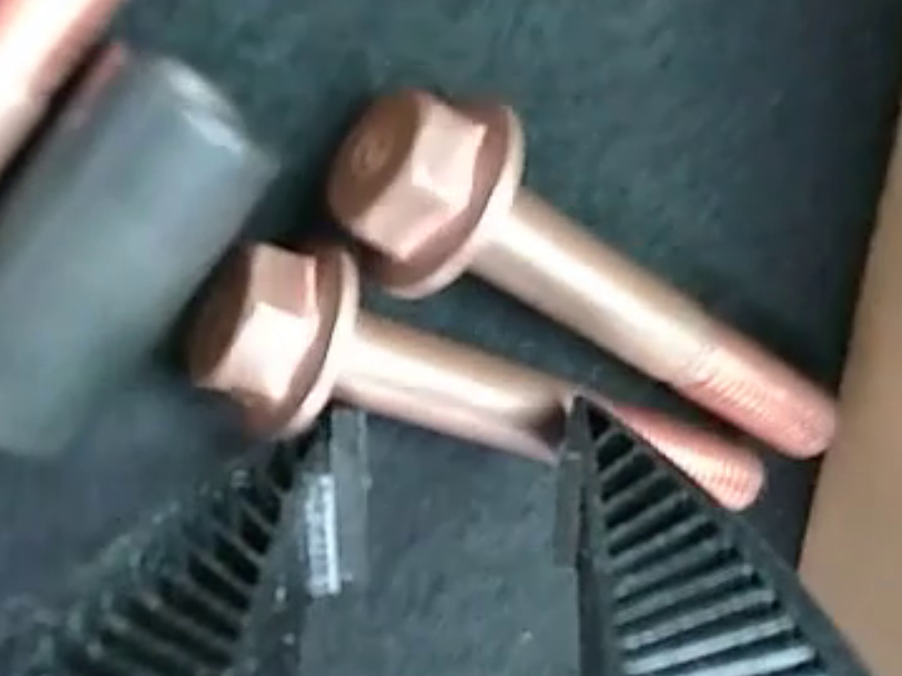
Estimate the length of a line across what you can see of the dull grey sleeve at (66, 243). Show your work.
True span: about 2.3 cm
Edges: (0, 197), (175, 320)
Span in pixels = sqrt((175 - 0)^2 + (320 - 197)^2) = 214 px
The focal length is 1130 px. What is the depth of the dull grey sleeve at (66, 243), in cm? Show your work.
Distance = focal length * true span / span in pixels = 1130 * 2.3 / 214 = 12.1 cm
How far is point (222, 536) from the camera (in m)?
0.109
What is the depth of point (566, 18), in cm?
14.5
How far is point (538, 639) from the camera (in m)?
0.192
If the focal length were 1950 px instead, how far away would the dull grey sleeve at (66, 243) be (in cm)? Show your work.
Distance = focal length * true span / span in pixels = 1950 * 2.3 / 214 = 21.0 cm
